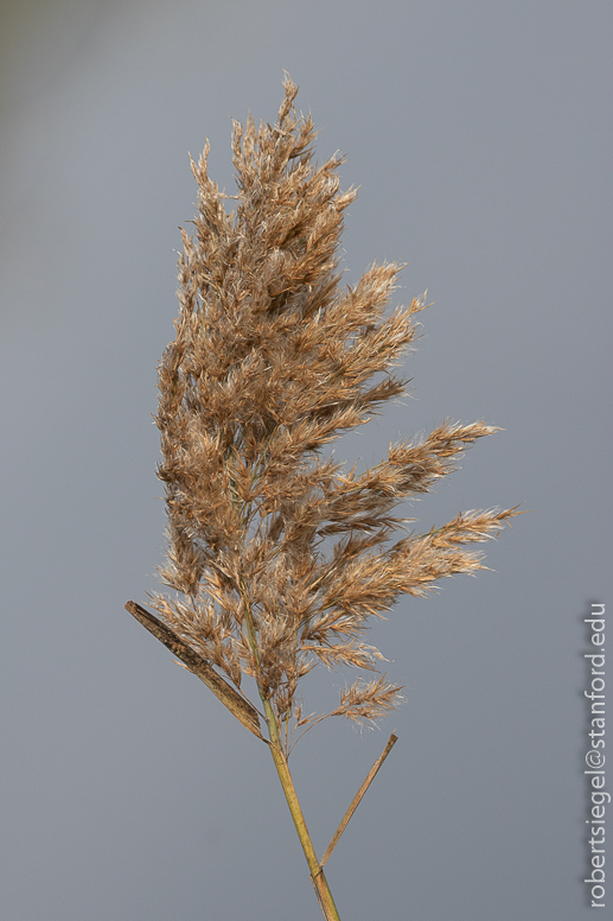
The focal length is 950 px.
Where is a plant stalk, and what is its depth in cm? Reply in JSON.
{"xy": [288, 785], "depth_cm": 41.5}
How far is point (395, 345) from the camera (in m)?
0.432
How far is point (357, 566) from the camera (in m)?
0.417
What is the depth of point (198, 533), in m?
0.423
